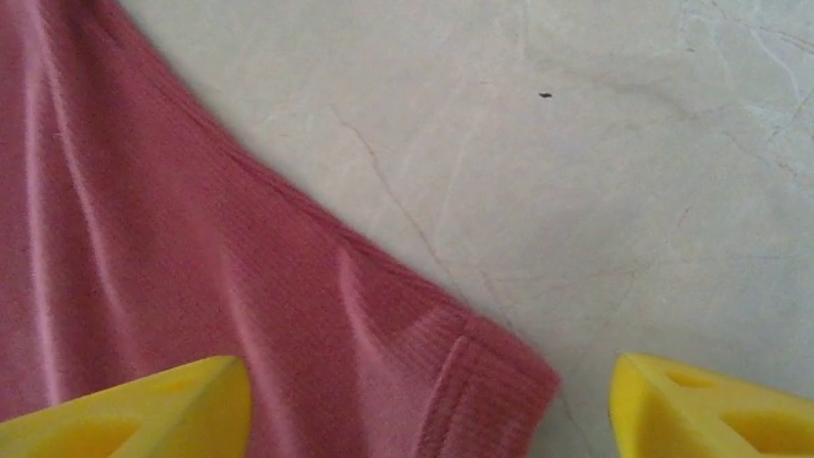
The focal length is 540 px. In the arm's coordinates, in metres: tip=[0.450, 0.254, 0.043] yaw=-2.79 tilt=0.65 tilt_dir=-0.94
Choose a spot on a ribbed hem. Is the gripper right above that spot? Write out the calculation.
Ribbed hem: at (495, 389)
Going straight down, the gripper lands at: (445, 368)
Error right in the image ≈ 0.009 m
Error up in the image ≈ -0.003 m
Image right, in the arm's axes = (cos(yaw), sin(yaw)) = (cos(-2.79), sin(-2.79)) = (-0.939, -0.344)
Image up, in the arm's axes = (-sin(yaw), cos(yaw)) = (0.344, -0.939)
Move = error right · image right + error up · image up = 0.009 · (-0.939, -0.344) + (-0.003) · (0.344, -0.939) = (-0.009, 0.000) m
Goal = tip + move = (0.450, 0.254) + (-0.009, 0.000) = (0.441, 0.254) m
Length of the move = √((-0.009)² + 0.000²) = 0.009 m
Lined up (within 0.02 m)? 0.009 < 0.02, so yes
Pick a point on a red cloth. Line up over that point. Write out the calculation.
Red cloth: at (149, 249)
Going straight down, the gripper lands at: (445, 368)
Error right in the image ≈ -0.081 m
Error up in the image ≈ 0.026 m
Image right, in the arm's axes = (cos(yaw), sin(yaw)) = (cos(-2.79), sin(-2.79)) = (-0.939, -0.344)
Image up, in the arm's axes = (-sin(yaw), cos(yaw)) = (0.344, -0.939)
Move = error right · image right + error up · image up = -0.081 · (-0.939, -0.344) + 0.026 · (0.344, -0.939) = (0.085, 0.003) m
Goal = tip + move = (0.450, 0.254) + (0.085, 0.003) = (0.535, 0.257) m
Length of the move = √(0.085² + 0.003²) = 0.085 m
Lined up to begin with (within 0.02 m)? 0.085 ≥ 0.02, so no
